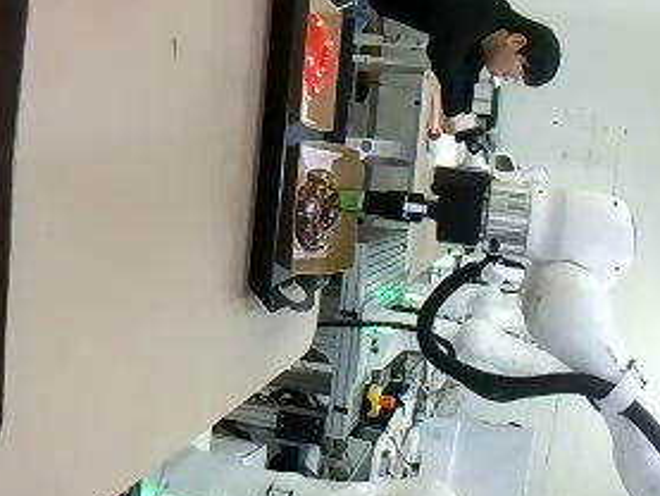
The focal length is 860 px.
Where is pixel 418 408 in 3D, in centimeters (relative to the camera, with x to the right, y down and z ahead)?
(33.2, 58.8, 313.6)

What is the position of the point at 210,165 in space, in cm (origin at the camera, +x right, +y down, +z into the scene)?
(-10.5, -7.4, 75.9)

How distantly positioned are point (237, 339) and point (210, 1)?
1.151 ft

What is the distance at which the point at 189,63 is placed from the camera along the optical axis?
687 millimetres

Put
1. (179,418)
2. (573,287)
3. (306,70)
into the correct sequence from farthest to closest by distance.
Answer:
(573,287) > (306,70) > (179,418)

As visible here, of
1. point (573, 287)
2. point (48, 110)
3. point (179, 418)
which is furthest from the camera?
point (573, 287)

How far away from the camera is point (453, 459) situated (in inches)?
107.02

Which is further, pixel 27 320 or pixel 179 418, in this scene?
pixel 179 418

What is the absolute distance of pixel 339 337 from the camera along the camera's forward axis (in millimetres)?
2634

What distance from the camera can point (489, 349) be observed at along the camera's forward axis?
2.543m

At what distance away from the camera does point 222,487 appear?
1.099m

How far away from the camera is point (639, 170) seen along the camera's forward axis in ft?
15.386

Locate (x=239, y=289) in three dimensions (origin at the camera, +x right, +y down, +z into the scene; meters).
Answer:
(-0.092, 0.042, 0.877)

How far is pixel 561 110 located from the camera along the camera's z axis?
4.689 m

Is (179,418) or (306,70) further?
(306,70)

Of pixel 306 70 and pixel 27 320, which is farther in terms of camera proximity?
pixel 306 70

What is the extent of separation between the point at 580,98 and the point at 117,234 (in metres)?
4.435

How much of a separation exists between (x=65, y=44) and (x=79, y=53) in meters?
0.018

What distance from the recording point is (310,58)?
901 millimetres

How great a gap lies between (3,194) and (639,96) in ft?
15.339

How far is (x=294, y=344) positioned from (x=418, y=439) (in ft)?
5.811

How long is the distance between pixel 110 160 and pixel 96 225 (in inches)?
1.79

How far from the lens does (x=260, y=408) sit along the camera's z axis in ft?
9.190
